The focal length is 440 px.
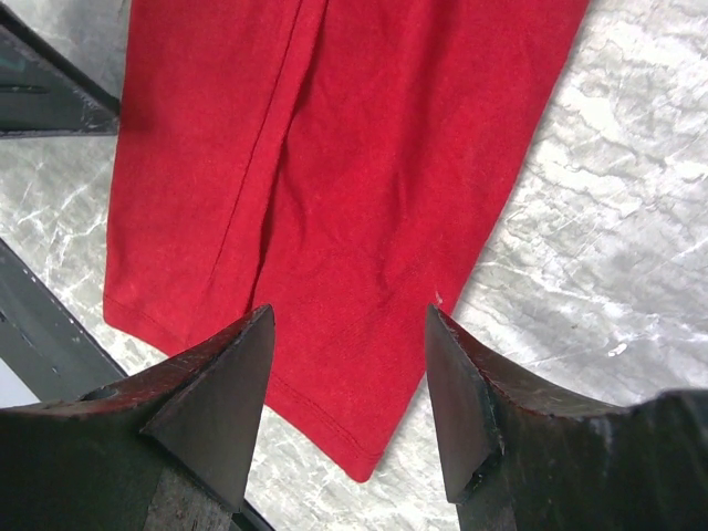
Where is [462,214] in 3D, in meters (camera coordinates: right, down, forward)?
(0.047, -0.023, 0.206)

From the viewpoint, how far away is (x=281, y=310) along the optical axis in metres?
0.262

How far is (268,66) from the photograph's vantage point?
225 millimetres

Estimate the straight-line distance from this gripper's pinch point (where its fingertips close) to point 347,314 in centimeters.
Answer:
9.9

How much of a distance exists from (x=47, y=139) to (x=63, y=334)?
0.166m

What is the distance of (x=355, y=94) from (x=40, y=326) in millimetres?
365

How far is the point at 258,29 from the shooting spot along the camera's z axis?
8.74 inches

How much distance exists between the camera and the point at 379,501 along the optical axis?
0.929 ft

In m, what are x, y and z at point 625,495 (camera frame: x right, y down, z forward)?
(0.025, 0.022, 0.040)

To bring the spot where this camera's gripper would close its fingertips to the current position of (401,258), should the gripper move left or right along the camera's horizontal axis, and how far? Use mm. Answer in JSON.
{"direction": "right", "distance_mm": 25}

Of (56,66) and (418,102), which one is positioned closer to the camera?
(418,102)

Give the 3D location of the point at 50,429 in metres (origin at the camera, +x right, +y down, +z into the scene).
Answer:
(-0.033, 0.017, 0.045)

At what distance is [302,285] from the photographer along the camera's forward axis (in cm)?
25.2

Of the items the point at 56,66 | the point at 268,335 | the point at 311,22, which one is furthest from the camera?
the point at 56,66

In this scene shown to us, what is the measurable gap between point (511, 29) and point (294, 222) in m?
0.140

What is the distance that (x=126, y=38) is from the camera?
269 mm

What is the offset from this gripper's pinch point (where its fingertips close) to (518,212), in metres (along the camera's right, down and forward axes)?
(0.078, -0.042, 0.055)

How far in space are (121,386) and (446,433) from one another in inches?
2.90

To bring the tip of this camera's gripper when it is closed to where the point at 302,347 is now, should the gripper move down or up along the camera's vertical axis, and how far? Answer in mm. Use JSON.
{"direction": "down", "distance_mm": 33}

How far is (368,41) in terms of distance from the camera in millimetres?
202

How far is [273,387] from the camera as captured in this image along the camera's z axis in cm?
28.2

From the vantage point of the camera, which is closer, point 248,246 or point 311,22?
point 311,22

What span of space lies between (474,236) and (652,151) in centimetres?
8.0

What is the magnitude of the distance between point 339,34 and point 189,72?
0.097 meters

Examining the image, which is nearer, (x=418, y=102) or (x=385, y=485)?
(x=418, y=102)

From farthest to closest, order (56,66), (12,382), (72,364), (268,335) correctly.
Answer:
(12,382) > (72,364) > (56,66) > (268,335)

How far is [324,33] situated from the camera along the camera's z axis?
20.7 cm
